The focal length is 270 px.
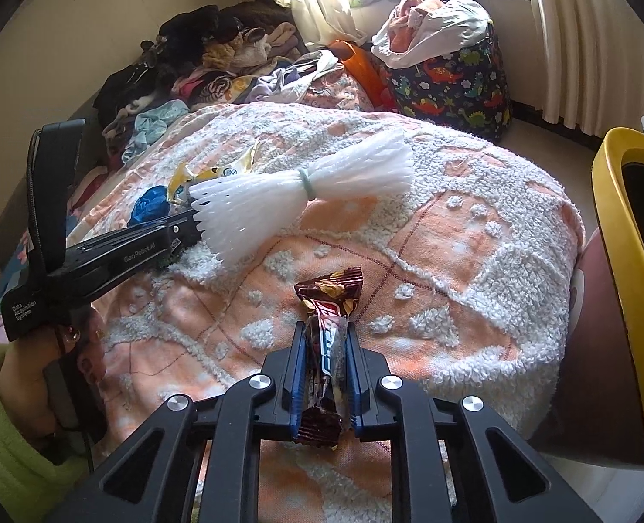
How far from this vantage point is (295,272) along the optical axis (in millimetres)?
153

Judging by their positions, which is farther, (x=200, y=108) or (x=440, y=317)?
(x=200, y=108)

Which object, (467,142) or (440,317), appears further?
(467,142)

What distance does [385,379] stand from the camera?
77mm

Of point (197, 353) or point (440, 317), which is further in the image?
point (197, 353)

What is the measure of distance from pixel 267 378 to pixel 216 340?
82 mm

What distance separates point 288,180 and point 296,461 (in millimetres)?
154

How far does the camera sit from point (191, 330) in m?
0.159

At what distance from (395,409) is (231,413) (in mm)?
47

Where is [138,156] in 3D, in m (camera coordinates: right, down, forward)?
(-0.784, -0.448, 0.877)

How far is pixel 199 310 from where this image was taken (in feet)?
0.546

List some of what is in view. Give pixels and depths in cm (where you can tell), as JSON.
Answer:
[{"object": "brown candy wrapper", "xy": [328, 323], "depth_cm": 10.7}, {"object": "black handle block", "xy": [30, 310]}, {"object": "bedspread", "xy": [478, 257], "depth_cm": 12.4}]

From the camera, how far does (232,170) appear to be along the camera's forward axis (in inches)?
8.53

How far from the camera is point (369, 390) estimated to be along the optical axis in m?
0.076

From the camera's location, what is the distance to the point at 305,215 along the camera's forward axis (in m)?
0.177

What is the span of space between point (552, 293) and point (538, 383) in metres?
0.052

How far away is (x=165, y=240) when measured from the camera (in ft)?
0.490

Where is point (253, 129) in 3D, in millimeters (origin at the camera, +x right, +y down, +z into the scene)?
(-86, -165, 297)
